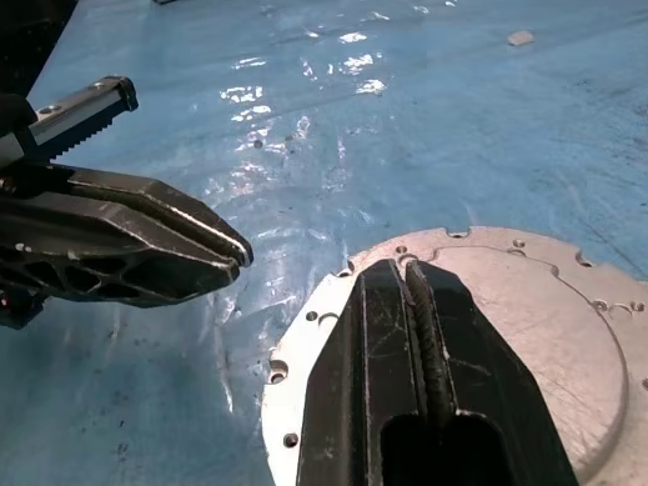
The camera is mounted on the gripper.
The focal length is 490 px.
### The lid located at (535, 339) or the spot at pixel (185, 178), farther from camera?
The spot at pixel (185, 178).

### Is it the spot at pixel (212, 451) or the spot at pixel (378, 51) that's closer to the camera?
The spot at pixel (212, 451).

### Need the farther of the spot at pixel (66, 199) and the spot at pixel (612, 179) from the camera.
The spot at pixel (612, 179).

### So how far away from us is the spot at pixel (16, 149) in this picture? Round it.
6 inches.

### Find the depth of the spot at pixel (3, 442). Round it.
6 inches.

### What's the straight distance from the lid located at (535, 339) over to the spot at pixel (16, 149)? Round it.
6 inches.

